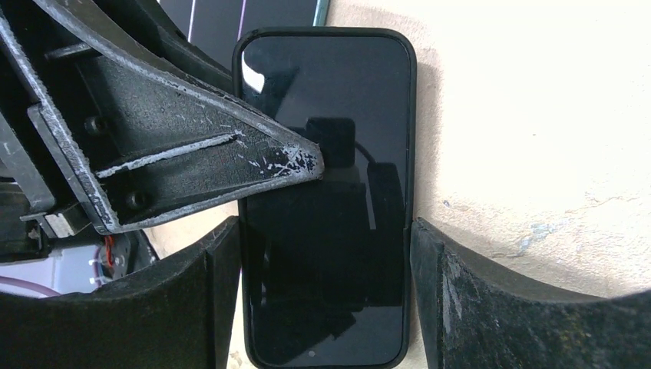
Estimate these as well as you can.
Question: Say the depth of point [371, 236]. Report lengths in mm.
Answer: 142 mm

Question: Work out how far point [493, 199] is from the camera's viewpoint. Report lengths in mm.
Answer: 129 mm

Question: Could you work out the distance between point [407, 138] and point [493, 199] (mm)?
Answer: 41 mm

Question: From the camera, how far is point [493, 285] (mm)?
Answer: 74 mm

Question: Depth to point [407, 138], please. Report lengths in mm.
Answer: 137 mm

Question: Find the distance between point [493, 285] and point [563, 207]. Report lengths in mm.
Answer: 60 mm

